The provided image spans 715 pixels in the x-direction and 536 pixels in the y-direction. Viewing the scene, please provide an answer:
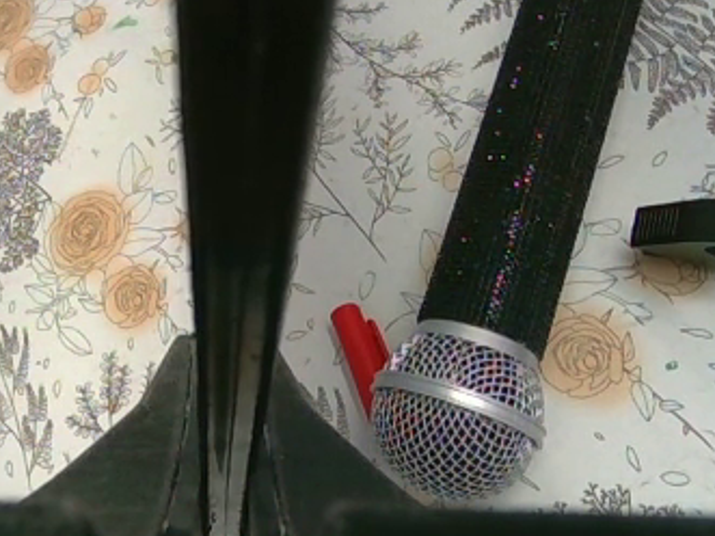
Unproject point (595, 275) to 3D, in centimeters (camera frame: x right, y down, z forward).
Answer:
(7.6, 0.2, 29.0)

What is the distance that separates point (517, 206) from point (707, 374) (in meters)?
0.08

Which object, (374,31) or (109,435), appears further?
(374,31)

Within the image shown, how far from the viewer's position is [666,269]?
11.19 inches

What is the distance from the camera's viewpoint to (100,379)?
0.33m

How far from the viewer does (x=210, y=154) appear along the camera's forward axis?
0.05 m

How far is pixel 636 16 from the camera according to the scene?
29.5 centimetres

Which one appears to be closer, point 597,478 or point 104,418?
point 597,478

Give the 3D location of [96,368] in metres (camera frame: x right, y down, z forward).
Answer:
(-0.105, 0.040, 0.332)

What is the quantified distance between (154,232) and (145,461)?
26.8 cm

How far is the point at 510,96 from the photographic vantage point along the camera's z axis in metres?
0.28

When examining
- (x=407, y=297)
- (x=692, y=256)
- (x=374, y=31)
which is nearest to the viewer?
(x=692, y=256)

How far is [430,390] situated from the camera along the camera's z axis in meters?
0.24

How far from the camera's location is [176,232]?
0.34 metres

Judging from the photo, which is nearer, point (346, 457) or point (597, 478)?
point (346, 457)

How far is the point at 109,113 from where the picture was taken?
37.6 centimetres

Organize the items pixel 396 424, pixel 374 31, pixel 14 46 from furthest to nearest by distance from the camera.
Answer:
pixel 14 46 > pixel 374 31 > pixel 396 424

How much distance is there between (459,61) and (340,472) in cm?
26.6

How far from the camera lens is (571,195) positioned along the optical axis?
269 mm

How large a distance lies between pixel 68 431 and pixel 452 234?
0.17 m

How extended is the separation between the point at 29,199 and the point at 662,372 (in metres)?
0.27

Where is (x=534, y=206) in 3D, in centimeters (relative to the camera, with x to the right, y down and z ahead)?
(5.2, -1.9, 26.3)
